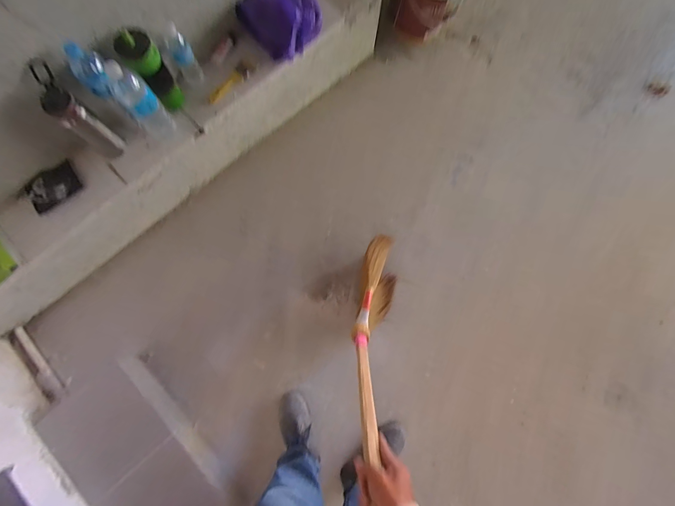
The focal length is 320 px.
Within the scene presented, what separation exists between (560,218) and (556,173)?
0.585ft

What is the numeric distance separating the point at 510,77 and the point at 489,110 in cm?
17.7

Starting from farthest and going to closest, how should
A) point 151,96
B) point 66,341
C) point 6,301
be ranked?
1. point 66,341
2. point 6,301
3. point 151,96

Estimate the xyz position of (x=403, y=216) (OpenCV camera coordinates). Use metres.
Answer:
(0.254, -0.143, 1.241)

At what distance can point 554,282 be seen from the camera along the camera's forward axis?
3.800ft

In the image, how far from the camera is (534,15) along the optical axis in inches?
53.69

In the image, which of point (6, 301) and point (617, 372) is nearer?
point (6, 301)

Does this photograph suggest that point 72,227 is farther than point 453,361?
No

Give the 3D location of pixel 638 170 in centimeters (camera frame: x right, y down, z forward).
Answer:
(119.7, -33.0, 128.0)

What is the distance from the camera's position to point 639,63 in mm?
1309

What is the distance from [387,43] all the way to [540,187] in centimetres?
84.0

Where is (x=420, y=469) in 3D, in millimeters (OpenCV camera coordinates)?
(266, 698, 1039)

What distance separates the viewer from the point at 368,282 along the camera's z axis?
3.122 ft

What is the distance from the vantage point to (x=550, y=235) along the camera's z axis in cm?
120.2

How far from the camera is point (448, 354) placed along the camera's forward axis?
1.126 meters

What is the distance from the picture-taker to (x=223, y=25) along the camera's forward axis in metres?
0.934

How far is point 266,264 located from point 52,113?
690 millimetres

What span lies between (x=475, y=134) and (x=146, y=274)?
4.366 feet

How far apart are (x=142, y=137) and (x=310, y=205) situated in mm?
546

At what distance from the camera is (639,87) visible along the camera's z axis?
132.4 centimetres

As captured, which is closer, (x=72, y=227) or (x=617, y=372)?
(x=72, y=227)

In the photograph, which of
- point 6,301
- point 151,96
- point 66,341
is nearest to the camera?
point 151,96

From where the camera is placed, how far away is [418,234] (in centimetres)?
123.8
